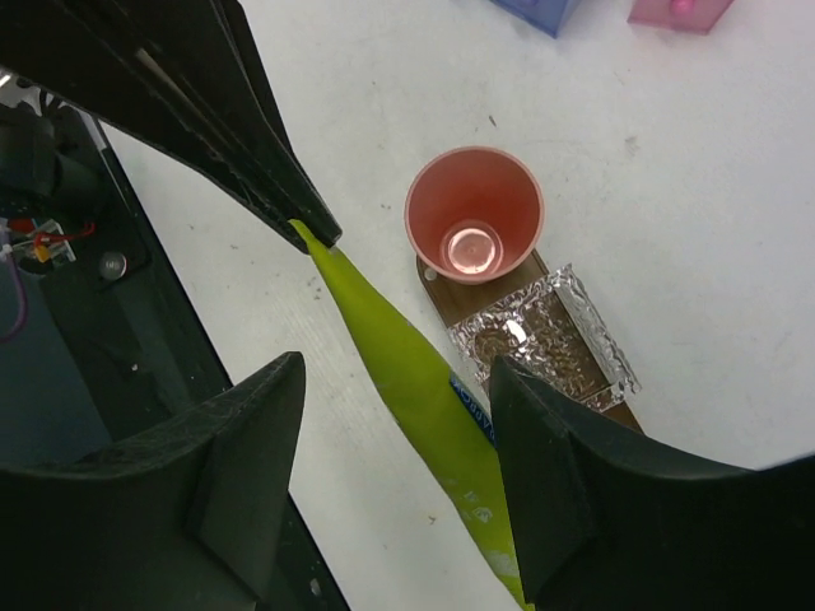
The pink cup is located 29 cm from the end effector's fingertips.
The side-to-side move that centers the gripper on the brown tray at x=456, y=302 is 5 cm to the right.
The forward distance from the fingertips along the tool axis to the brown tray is 20 cm.
